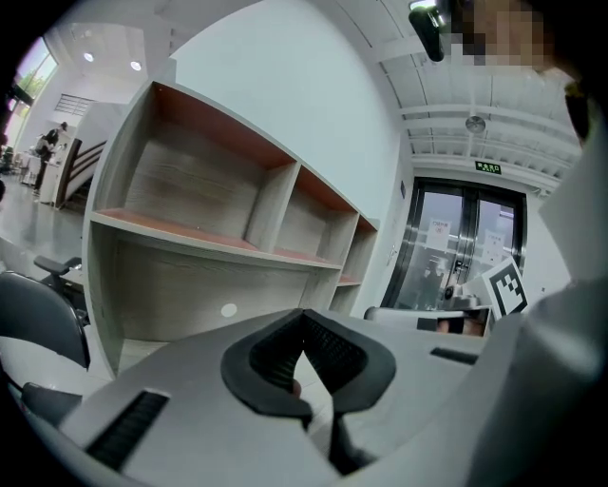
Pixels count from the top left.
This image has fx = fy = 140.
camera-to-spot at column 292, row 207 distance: 46.0 centimetres.
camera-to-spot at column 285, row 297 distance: 53.8 centimetres.
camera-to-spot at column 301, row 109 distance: 38.0 centimetres.
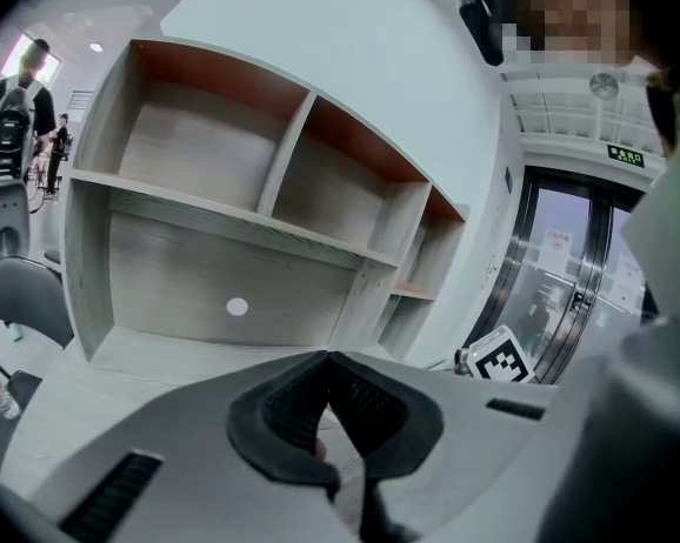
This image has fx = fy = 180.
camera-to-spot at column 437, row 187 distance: 38.4 centimetres.
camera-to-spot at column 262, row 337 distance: 44.8 centimetres.
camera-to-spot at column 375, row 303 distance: 44.1 centimetres.
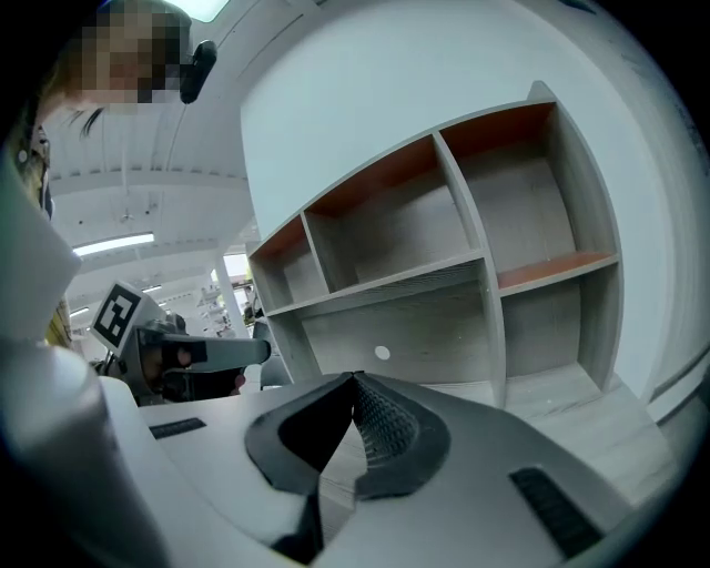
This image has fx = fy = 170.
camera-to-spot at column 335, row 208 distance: 39.7 centimetres.
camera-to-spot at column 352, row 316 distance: 52.1 centimetres.
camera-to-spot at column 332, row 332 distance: 57.8 centimetres.
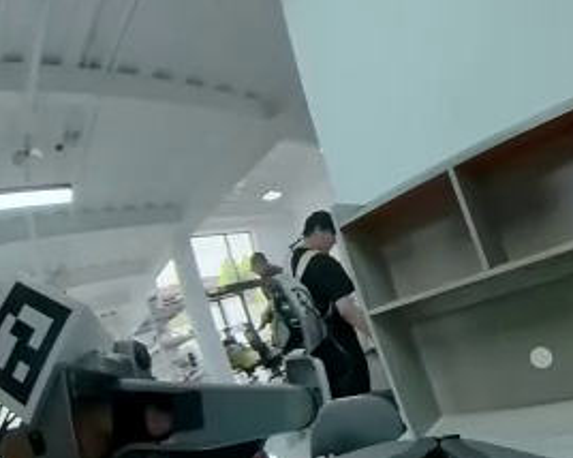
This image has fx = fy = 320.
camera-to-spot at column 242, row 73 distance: 250.4 centimetres.
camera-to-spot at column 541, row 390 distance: 48.6 centimetres.
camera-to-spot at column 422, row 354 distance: 73.6 centimetres.
